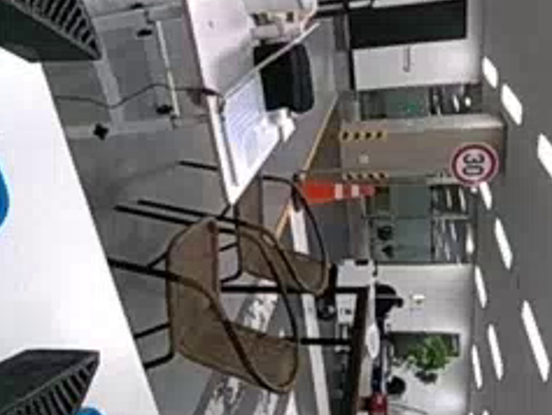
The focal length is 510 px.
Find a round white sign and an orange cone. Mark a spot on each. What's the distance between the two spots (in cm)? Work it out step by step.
Round white sign: pixel (476, 164), depth ≈ 498.4 cm
Orange cone: pixel (336, 190), depth ≈ 515.6 cm
Gap across the image ≈ 139.1 cm
Depth gap = 515.6 − 498.4 = 17.2 cm
Straight-line distance = √(gap across the image² + depth gap²) = √(139.1² + 17.2²) = 140.2 cm
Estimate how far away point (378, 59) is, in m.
9.621
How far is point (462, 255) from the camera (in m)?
10.090
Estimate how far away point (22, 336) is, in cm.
51.3
